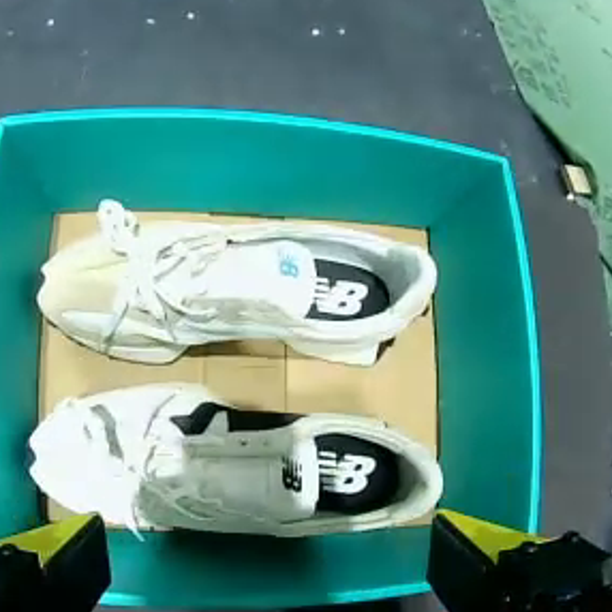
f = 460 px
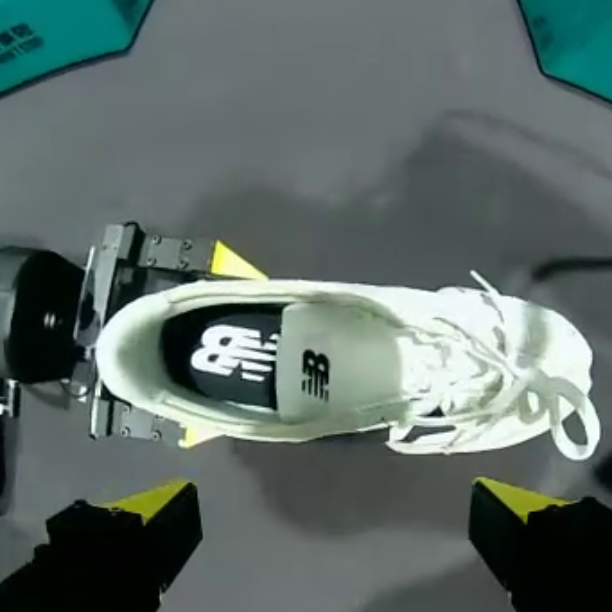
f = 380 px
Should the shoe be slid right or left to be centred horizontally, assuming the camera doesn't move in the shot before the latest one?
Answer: right
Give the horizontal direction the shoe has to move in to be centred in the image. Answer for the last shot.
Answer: left
